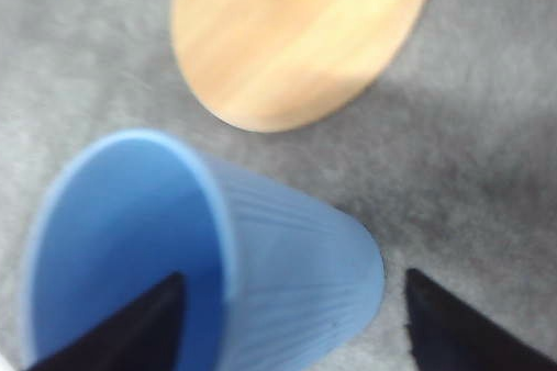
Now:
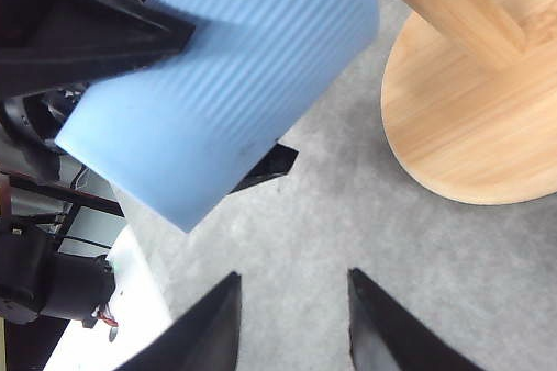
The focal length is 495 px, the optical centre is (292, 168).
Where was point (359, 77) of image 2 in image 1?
[149, 30]
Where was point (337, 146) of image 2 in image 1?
[141, 108]
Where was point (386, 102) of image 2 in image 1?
[182, 48]
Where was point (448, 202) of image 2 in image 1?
[260, 136]
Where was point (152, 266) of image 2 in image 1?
out of view
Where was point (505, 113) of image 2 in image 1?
[293, 34]
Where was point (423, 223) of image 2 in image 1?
[242, 163]
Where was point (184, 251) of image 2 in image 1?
out of view
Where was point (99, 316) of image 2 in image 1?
out of view
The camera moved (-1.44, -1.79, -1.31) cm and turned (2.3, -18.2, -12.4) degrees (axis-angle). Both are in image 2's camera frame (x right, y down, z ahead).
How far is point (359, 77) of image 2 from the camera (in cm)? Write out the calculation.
Match in image 1: (149, 30)
Lens distortion: small
Without the rotation = (149, 30) rotated by (-2.3, 18.2, 12.4) degrees = (339, 45)
Parallax in y = 45 − 77 = -32 px
Pixels from centre = 45 − 168 = -123 px
Depth = (focal length × move down − pixels from centre × move ahead) / parallax = (495 × (-1.79) − (-123) × (-1.31)) / (-32) = (-886.05 − 161.13) / (-32) = -1047.18 / (-32) = 32.7 cm
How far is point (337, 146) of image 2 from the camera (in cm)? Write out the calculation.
Match in image 1: (141, 108)
Lens distortion: small
Without the rotation = (141, 108) rotated by (-2.3, 18.2, 12.4) degrees = (315, 117)
Parallax in y = 117 − 146 = -29 px
Pixels from centre = 117 − 168 = -51 px
Depth = (focal length × move down − pixels from centre × move ahead) / parallax = (495 × (-1.79) − (-51) × (-1.31)) / (-29) = (-886.05 − 66.81) / (-29) = -952.86 / (-29) = 32.9 cm
